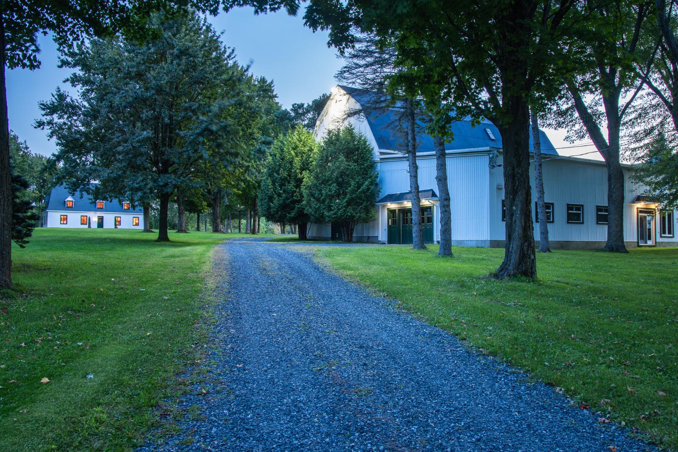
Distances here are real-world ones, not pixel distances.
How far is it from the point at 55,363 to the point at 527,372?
5410 millimetres

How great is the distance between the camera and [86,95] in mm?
23787

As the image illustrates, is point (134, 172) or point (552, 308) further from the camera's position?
point (134, 172)

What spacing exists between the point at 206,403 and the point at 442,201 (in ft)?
47.6

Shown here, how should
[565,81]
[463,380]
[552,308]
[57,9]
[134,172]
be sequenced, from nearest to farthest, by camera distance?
[463,380] < [552,308] < [57,9] < [565,81] < [134,172]

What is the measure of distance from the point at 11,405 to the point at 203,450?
6.87 feet

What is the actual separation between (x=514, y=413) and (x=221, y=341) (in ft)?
12.5

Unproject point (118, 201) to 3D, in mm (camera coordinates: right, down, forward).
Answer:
(-11568, -1316, 23908)

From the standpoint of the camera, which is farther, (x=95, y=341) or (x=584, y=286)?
(x=584, y=286)

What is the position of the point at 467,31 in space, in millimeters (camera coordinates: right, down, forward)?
(2786, -4228, 9924)

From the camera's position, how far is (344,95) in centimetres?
2871

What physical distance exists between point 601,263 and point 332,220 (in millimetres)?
15639

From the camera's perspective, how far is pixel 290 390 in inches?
181

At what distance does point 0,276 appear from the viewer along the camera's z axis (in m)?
8.44

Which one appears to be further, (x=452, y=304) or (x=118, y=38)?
(x=118, y=38)

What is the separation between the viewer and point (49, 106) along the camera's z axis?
915 inches

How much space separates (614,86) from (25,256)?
25.6 metres

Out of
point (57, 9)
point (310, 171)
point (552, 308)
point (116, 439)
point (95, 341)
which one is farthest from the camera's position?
point (310, 171)

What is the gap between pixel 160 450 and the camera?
3429 mm

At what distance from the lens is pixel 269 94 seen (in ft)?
108

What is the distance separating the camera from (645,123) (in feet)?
96.2

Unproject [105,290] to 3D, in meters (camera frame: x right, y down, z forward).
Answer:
(-4.95, 1.37, 9.68)

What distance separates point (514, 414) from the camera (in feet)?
13.7
